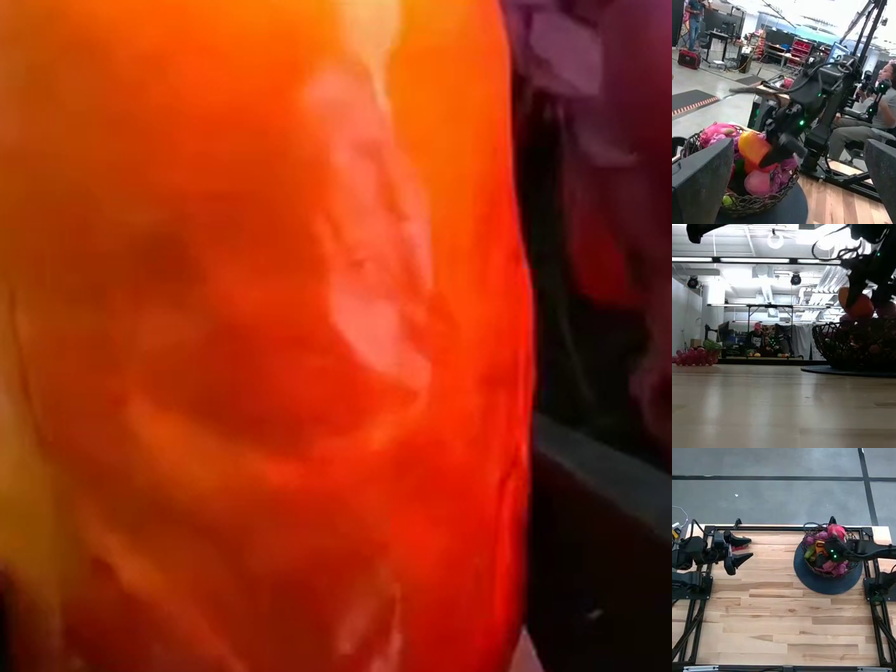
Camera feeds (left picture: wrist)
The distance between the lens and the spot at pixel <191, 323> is 6.1 cm.
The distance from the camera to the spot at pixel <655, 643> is 7.7 cm.
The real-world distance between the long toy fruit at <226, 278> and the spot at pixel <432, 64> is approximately 2.3 cm.
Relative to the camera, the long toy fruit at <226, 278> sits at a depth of 6.0 cm.
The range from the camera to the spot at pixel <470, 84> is 6.8 cm.
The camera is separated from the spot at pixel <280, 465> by 6.3 cm.
